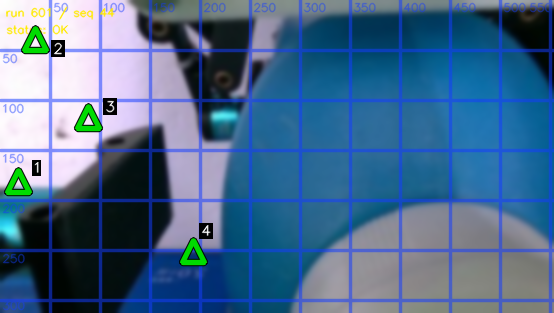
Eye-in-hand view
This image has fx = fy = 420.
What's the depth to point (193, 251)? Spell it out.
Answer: thirty-one centimetres
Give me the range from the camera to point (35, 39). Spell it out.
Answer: twenty-seven centimetres
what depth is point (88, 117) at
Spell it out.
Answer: twenty-nine centimetres
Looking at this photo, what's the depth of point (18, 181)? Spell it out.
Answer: thirty centimetres
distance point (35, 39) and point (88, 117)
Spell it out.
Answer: six centimetres
